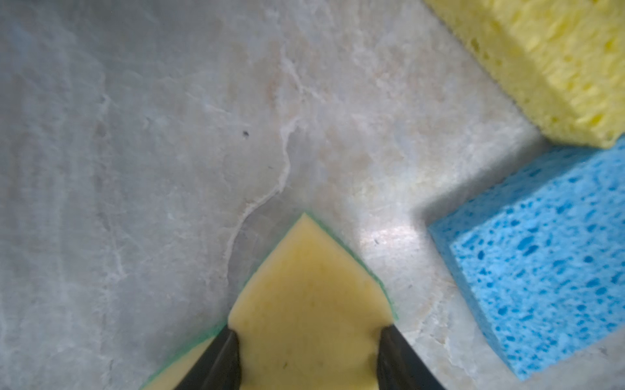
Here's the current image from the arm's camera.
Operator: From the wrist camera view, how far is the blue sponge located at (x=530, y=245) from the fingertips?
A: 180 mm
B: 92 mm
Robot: B
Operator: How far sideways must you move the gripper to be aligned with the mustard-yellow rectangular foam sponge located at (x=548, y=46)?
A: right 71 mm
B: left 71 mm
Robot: A
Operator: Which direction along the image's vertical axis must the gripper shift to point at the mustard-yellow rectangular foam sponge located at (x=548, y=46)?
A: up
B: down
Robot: A
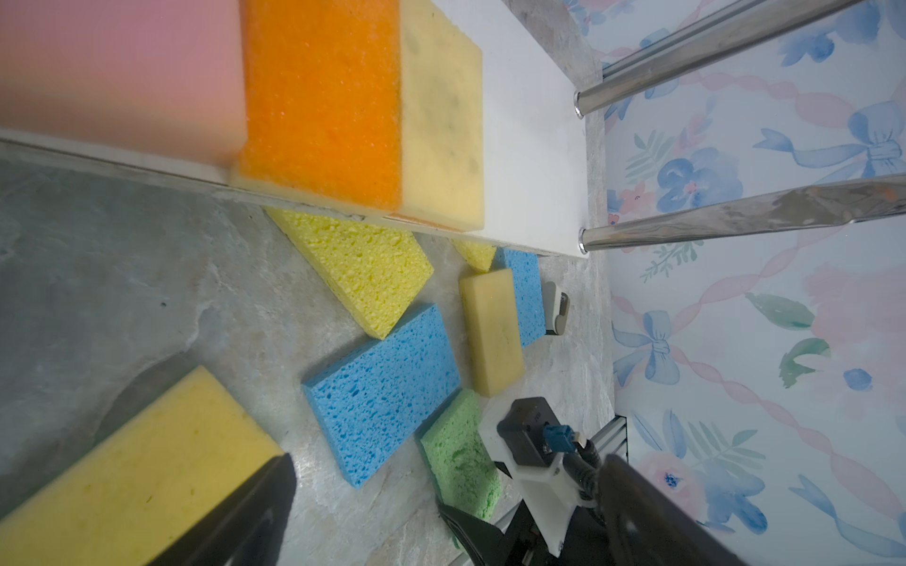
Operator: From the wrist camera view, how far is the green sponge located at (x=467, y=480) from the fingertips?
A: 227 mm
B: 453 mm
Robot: A
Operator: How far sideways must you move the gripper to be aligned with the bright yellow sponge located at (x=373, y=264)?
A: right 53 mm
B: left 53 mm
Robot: B
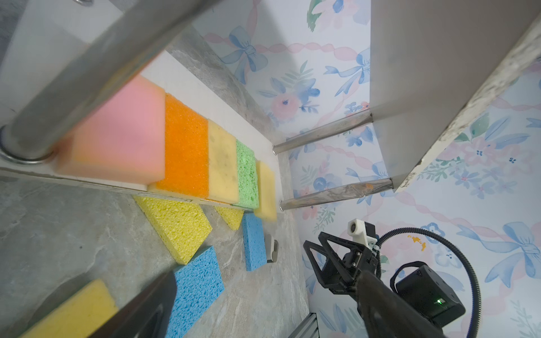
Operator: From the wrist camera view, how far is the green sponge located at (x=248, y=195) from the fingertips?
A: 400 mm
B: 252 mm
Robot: B
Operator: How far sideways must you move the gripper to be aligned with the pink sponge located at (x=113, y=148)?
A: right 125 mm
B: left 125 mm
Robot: B
